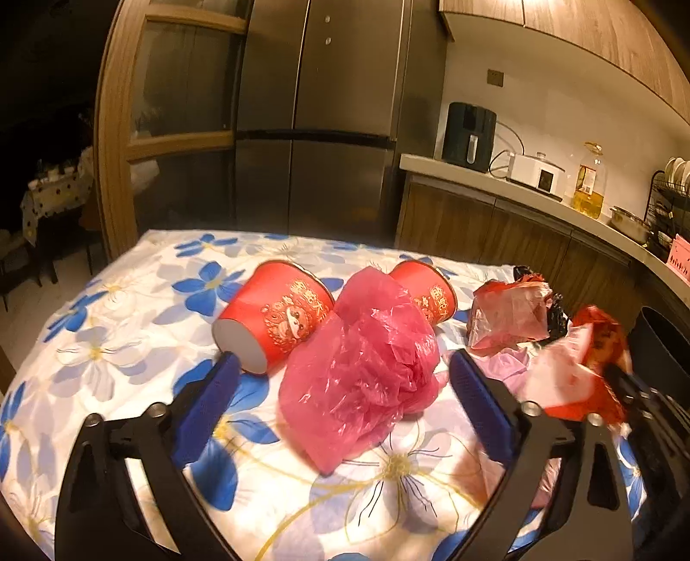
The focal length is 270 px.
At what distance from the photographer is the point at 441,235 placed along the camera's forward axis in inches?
34.13

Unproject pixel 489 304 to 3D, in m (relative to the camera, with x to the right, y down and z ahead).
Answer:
(0.141, 0.021, 0.230)

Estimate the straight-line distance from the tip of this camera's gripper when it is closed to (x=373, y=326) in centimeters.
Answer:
2.3

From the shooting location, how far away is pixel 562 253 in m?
0.654

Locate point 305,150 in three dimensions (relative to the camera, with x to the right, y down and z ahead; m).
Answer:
(-0.128, -0.456, 0.837)

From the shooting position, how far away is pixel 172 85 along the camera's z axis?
692 millimetres

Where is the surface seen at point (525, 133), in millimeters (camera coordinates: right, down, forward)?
(901, -736, 930)

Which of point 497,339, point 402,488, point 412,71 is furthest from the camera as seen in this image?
point 412,71

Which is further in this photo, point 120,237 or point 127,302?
point 120,237

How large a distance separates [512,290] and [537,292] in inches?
1.04

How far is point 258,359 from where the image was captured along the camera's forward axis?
0.557 feet

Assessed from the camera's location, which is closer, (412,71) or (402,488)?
(402,488)

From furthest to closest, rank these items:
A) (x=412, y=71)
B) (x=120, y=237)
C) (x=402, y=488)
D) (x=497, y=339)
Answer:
1. (x=120, y=237)
2. (x=412, y=71)
3. (x=497, y=339)
4. (x=402, y=488)

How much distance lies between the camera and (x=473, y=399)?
0.084 m

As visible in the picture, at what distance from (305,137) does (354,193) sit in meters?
0.273

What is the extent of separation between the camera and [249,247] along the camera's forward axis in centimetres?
38.3

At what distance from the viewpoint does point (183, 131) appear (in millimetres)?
860

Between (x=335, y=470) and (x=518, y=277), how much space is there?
0.286 metres

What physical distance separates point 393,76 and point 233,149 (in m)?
0.772

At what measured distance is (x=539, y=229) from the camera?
26.63 inches

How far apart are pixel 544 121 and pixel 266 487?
5.123 feet

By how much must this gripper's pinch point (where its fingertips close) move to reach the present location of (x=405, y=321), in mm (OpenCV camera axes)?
(35, -13, 16)

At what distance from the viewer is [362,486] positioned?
121 mm

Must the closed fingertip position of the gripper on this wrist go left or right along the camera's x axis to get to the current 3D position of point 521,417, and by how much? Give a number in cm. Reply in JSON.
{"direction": "right", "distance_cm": 5.5}

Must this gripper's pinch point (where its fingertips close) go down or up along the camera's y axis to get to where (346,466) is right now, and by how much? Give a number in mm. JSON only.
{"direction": "down", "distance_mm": 76}

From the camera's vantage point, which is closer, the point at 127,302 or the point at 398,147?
the point at 127,302

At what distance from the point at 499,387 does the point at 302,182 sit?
93.0 centimetres
